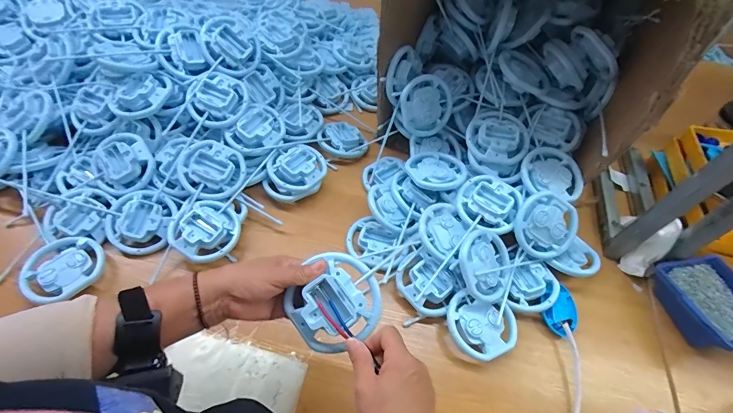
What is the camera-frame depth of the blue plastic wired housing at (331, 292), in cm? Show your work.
Edges: (332, 252), (332, 354)
Actual span across the line of sight ≈ 10.9 cm
Span in pixels = 354 - 252 = 102 px
Focal length ≈ 360 px
Distance from the camera = focal length · actual span / span in pixels = 360 · 10.9 / 102 = 38.5 cm
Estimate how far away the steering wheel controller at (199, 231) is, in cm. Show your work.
Edges: (167, 231), (240, 231)
Actual span across the line of sight ≈ 11.7 cm
Span in pixels = 240 - 167 = 73 px
Distance from the camera = focal length · actual span / span in pixels = 360 · 11.7 / 73 = 57.7 cm
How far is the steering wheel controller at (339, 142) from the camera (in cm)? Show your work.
Edges: (316, 141), (367, 141)
Actual span across the line of sight ≈ 10.0 cm
Span in pixels = 367 - 316 = 51 px
Distance from the camera = focal length · actual span / span in pixels = 360 · 10.0 / 51 = 70.6 cm
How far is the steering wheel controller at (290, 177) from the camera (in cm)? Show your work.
Edges: (265, 170), (327, 170)
Actual span across the line of sight ≈ 10.9 cm
Span in pixels = 327 - 265 = 62 px
Distance from the camera = focal length · actual span / span in pixels = 360 · 10.9 / 62 = 63.3 cm
